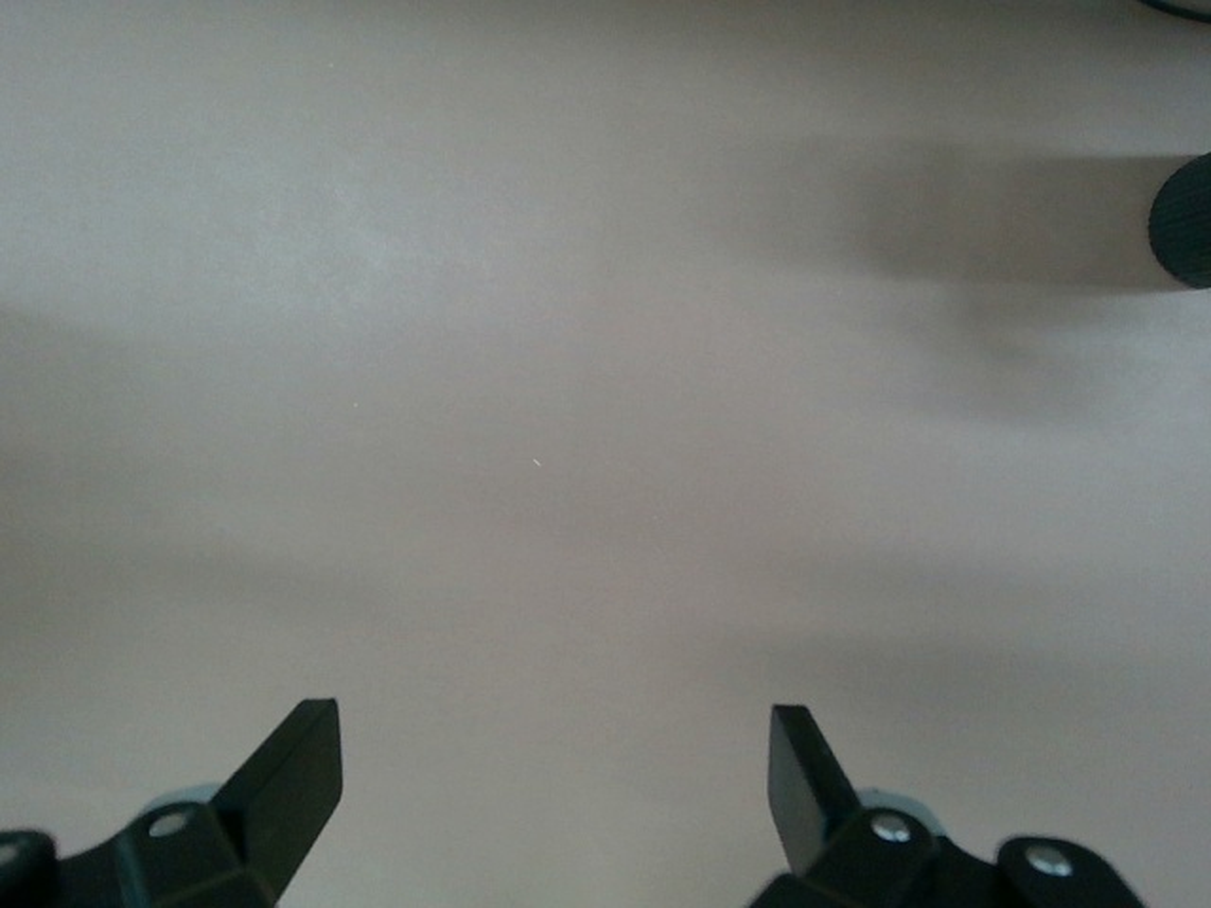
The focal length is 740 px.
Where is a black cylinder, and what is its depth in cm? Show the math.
Location: (1179, 222)
Opposite edges: (1179, 169), (1179, 279)
Apparent size = 279 - 169 = 110 px
Real size ≈ 7.6 cm
Distance from the camera = focal length * real size / apparent size = 740 * 7.6 / 110 = 51.1 cm
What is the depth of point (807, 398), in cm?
56.2
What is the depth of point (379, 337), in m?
0.57
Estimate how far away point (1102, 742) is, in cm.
58.3
